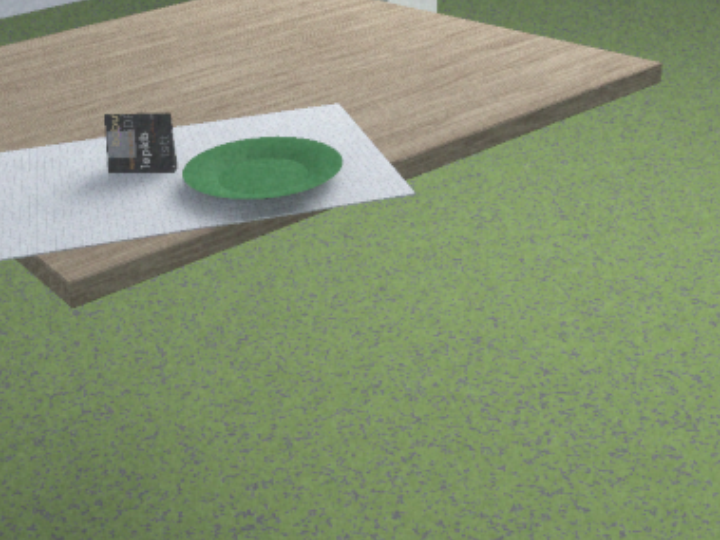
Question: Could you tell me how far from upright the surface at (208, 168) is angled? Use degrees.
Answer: 72°

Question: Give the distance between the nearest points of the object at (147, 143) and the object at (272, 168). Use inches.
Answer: 0.8 inches

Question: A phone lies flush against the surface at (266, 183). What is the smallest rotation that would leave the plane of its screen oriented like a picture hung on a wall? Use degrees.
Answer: 85°

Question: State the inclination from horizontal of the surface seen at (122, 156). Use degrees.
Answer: 76°

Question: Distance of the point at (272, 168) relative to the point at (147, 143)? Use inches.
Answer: 5.6 inches

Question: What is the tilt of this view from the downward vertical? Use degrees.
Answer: 62°

